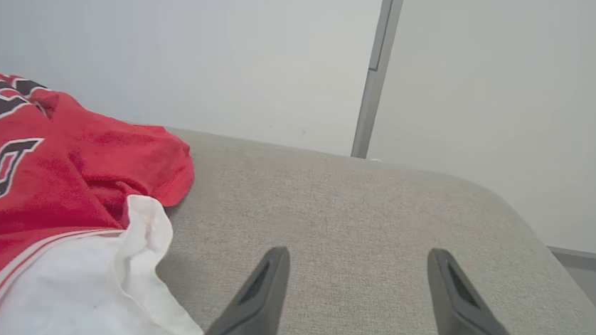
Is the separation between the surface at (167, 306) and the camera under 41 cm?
Yes.

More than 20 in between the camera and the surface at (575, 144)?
Yes.

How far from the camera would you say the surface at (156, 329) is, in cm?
Roughly 19.6 cm.

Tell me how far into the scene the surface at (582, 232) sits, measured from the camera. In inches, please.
Roughly 30.5 in.

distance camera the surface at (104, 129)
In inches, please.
Roughly 11.3 in.

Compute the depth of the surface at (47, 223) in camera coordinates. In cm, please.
Roughly 23.6 cm.

